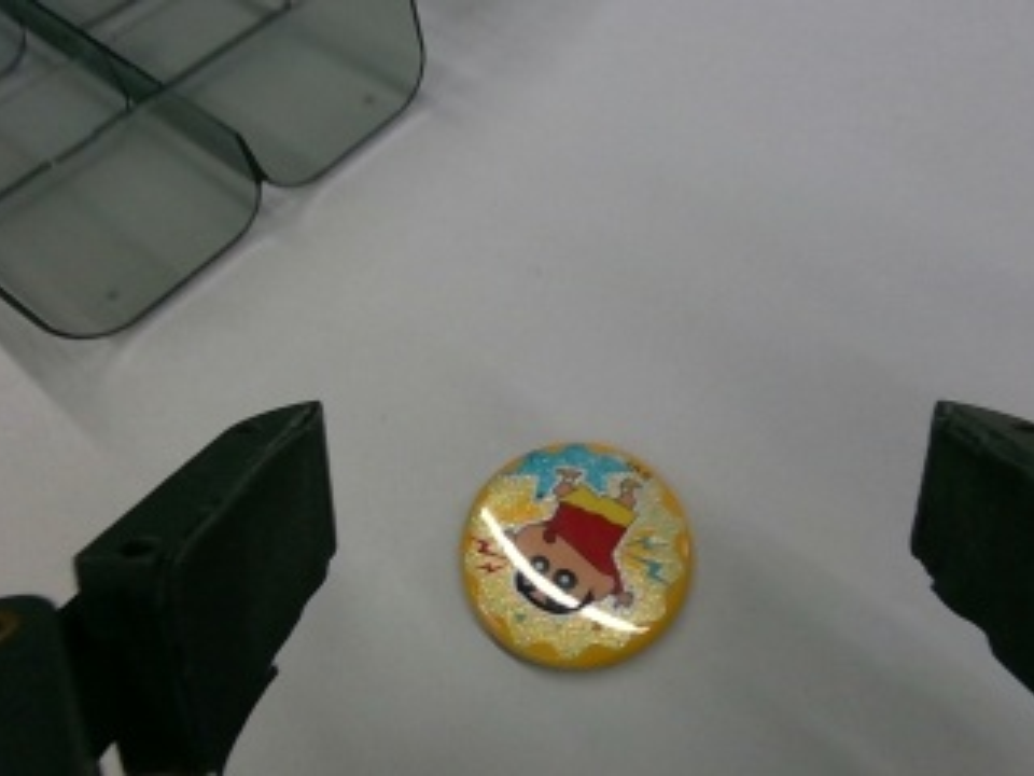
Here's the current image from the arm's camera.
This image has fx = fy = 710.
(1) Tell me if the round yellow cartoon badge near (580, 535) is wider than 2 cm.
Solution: yes
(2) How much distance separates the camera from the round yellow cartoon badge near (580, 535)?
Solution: 13.3 cm
